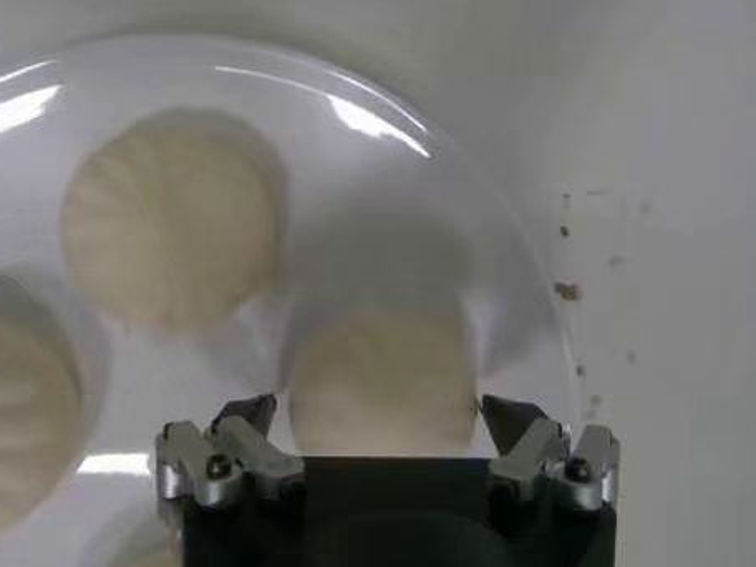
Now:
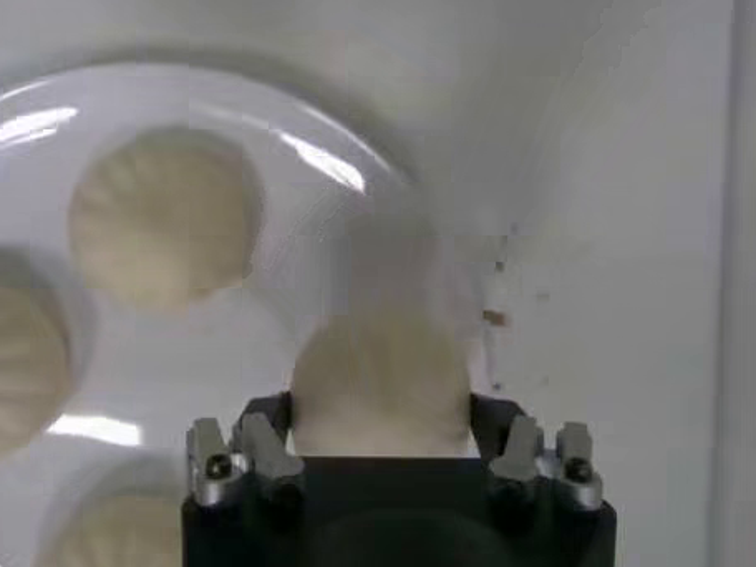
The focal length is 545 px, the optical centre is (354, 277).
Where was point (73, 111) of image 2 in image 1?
[54, 101]
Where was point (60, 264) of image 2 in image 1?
[59, 284]
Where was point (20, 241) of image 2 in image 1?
[8, 261]
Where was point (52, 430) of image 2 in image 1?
[71, 486]
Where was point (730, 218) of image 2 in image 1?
out of view
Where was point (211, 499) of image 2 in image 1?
on the gripper
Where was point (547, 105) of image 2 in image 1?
out of view
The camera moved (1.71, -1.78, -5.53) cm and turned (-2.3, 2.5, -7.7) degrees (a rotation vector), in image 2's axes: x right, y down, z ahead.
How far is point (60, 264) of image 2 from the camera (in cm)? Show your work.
Match in image 1: (59, 284)
Lens distortion: small
With the camera's turn undone = (59, 284) rotated by (2.3, -2.5, 7.7) degrees = (30, 220)
Parallax in y = 220 − 264 = -44 px
Pixels from centre = 220 − 277 = -57 px
Depth = (focal length × move down − pixels from centre × move ahead) / parallax = (545 × (-1.78) − (-57) × (-5.53)) / (-44) = (-970.1 − 315.21) / (-44) = -1285.31 / (-44) = 29.2 cm
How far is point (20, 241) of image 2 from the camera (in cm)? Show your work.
Match in image 1: (8, 261)
Lens distortion: small
With the camera's turn undone = (8, 261) rotated by (2.3, -2.5, 7.7) degrees = (-21, 189)
Parallax in y = 189 − 241 = -52 px
Pixels from centre = 189 − 277 = -88 px
Depth = (focal length × move down − pixels from centre × move ahead) / parallax = (545 × (-1.78) − (-88) × (-5.53)) / (-52) = (-970.1 − 486.64) / (-52) = -1456.74 / (-52) = 28.0 cm
